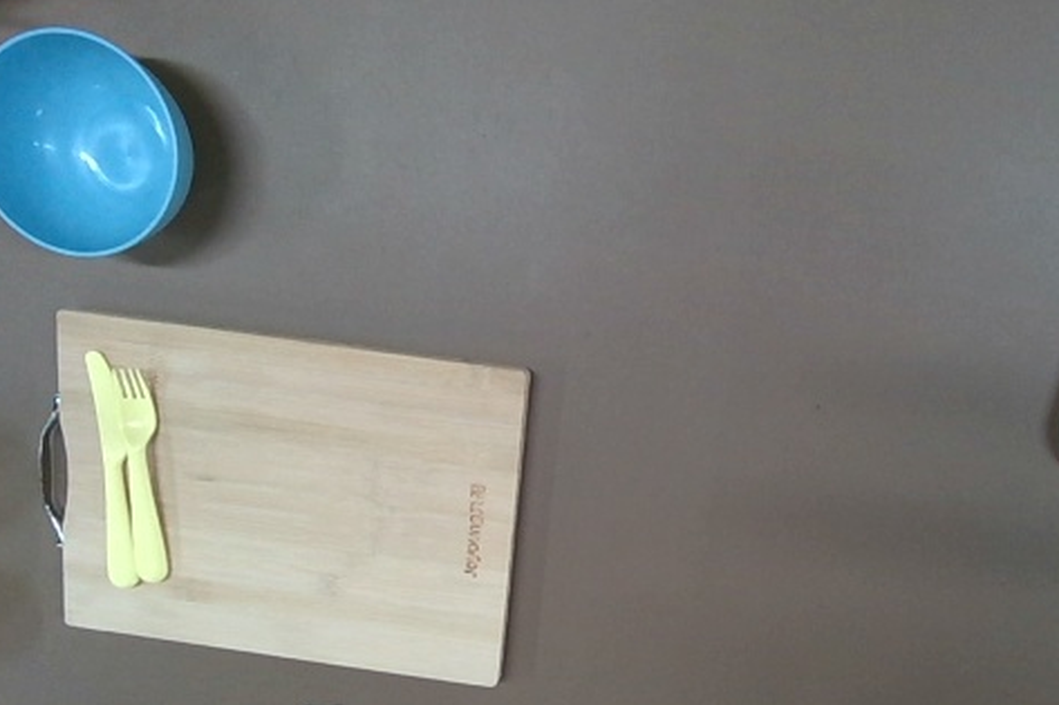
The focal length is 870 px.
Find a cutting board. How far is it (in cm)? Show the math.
Location: (334, 482)
Edges: (68, 470), (514, 529)
Apparent size = sqrt((514 - 68)^2 + (529 - 470)^2) = 450 px
Physical size: about 32.5 cm
Distance = focal length * physical size / apparent size = 870 * 32.5 / 450 = 62.8 cm
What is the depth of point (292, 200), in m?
0.58
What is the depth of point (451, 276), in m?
0.59
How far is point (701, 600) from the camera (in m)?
0.64
